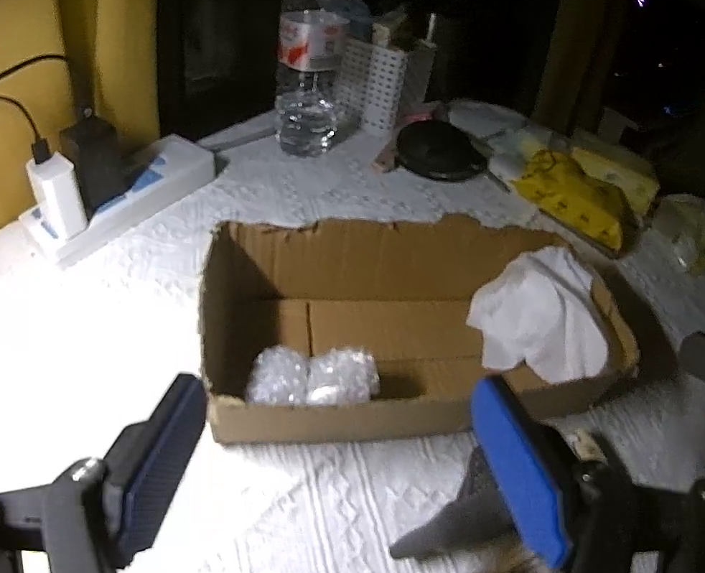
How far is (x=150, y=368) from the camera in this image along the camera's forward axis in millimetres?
260

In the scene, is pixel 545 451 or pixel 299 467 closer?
pixel 545 451

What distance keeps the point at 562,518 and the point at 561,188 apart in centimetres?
42.1

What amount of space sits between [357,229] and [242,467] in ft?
0.544

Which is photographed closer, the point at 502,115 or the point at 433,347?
the point at 433,347

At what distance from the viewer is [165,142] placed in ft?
1.337

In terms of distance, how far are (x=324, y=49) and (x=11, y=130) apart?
293 mm

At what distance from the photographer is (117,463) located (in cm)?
7.4

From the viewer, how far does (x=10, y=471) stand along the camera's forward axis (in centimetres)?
18.5

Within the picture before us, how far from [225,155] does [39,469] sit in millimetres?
363

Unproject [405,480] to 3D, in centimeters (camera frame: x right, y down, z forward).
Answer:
(3.2, 11.4, 24.0)

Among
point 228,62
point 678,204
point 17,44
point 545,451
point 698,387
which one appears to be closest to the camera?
point 545,451

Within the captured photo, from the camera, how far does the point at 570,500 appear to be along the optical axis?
0.223 ft

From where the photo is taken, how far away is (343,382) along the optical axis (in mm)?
230

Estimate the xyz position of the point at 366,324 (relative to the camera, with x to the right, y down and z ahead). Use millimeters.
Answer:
(10, 27, 315)

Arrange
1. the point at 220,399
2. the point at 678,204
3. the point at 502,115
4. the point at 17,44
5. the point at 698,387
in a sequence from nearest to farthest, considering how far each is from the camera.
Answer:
the point at 220,399
the point at 17,44
the point at 698,387
the point at 678,204
the point at 502,115

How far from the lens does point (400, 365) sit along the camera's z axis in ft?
0.967

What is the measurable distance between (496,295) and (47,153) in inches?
13.88

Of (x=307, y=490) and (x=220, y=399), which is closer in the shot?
(x=220, y=399)

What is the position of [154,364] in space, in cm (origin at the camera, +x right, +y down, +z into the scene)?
(-12.8, 5.2, 26.3)

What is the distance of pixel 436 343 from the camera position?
1.026 ft

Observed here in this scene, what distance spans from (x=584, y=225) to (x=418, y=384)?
0.280m

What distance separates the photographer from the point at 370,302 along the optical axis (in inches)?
12.96
